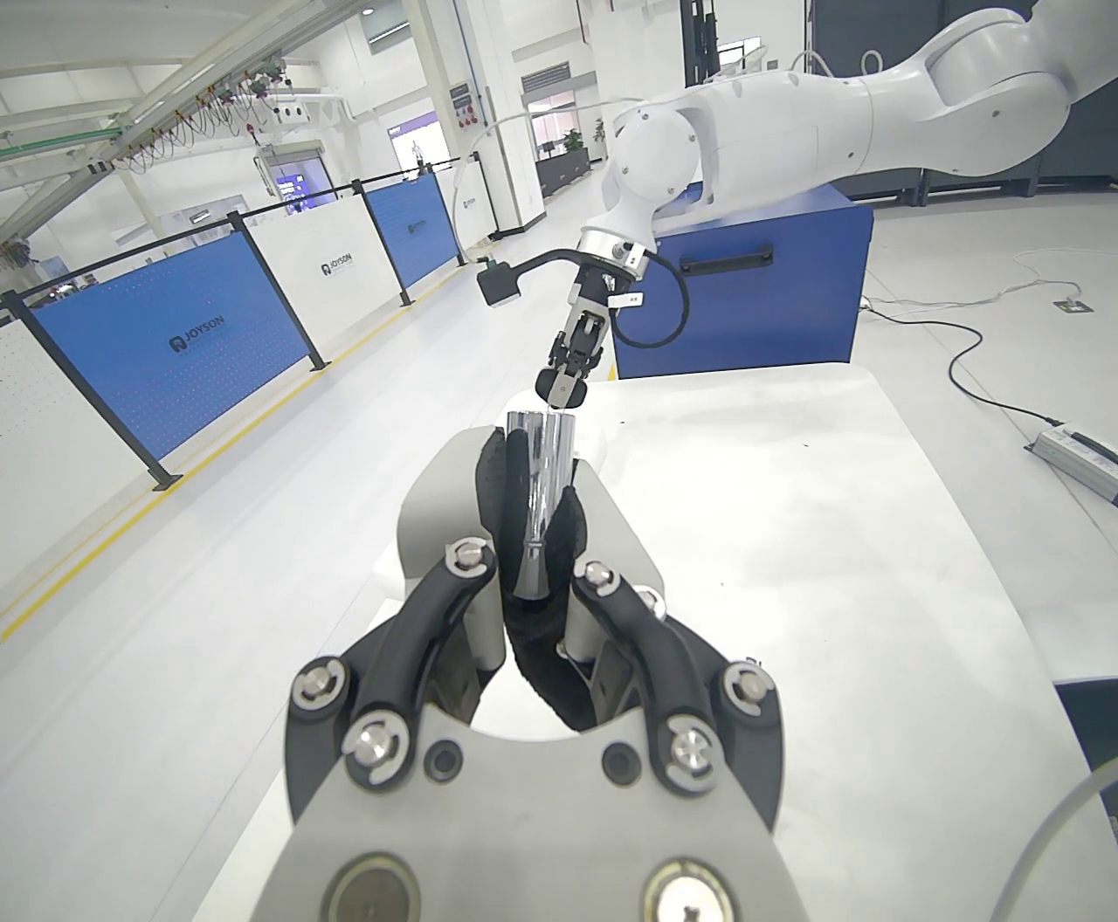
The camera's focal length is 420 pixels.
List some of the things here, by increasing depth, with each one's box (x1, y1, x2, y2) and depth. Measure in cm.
1. blue cabinet: [615, 186, 873, 378]; 65.8 cm
2. blue barrier panel: [35, 233, 307, 458]; 245.0 cm
3. white barrier panel: [252, 196, 400, 349]; 350.9 cm
4. blue barrier panel: [366, 174, 458, 287]; 441.1 cm
5. white barrier panel: [436, 161, 496, 248]; 555.3 cm

